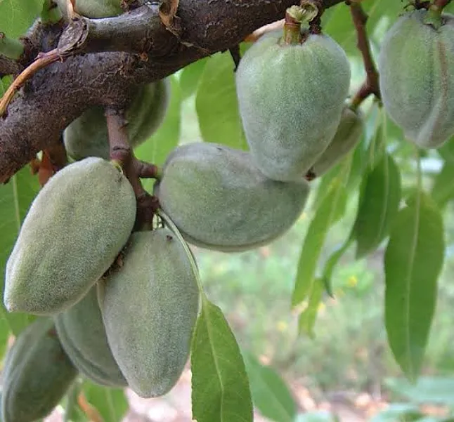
the green leaf at pixel [412, 280] depth (from camera): 0.337 m
distance from camera to the surface at [115, 164]: 0.253 m
depth reading for the green almond fruit at pixel [151, 311]: 0.247 m
